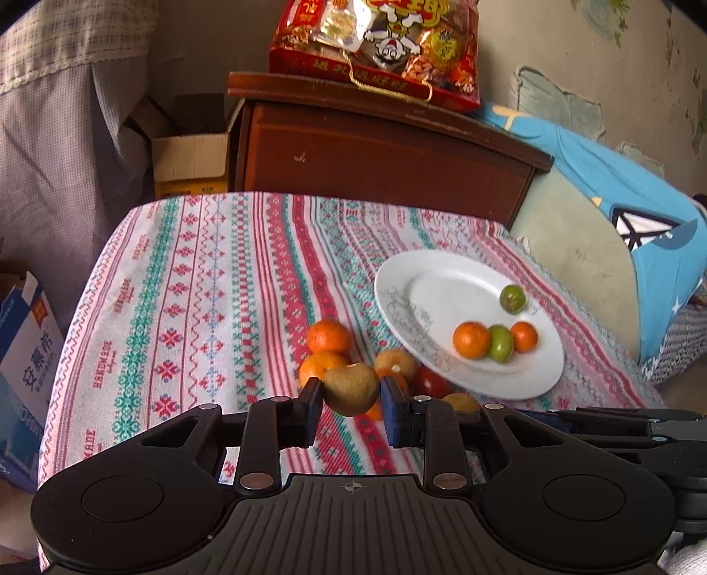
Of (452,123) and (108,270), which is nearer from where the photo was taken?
(108,270)

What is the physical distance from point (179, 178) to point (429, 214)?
38.8cm

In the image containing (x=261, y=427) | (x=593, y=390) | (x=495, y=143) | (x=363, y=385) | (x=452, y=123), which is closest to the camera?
(x=261, y=427)

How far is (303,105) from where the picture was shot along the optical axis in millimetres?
322

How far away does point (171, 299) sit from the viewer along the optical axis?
0.238 m

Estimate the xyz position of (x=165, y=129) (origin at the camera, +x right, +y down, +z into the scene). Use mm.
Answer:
(-367, -341, 496)

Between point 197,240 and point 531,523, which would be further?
point 197,240

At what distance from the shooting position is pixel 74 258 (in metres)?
0.361

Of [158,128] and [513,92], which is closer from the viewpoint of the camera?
[158,128]

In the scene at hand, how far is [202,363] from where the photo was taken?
202 mm

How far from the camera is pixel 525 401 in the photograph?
0.785 feet

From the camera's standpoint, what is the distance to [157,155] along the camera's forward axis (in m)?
0.404

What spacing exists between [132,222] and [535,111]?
0.803 meters

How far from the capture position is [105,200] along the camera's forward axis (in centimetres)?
36.6

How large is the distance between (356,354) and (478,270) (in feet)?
0.676

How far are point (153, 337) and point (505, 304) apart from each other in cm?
32.9

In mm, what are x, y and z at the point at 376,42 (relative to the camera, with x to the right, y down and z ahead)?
(36, -447, 429)

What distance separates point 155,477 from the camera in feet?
0.174

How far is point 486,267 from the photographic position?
1.232 feet

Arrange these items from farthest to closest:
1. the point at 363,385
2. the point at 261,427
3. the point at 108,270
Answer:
the point at 108,270
the point at 363,385
the point at 261,427

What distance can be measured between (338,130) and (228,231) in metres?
0.175

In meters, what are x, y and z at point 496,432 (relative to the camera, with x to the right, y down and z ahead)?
(0.038, 0.034, 0.078)

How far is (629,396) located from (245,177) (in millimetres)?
528
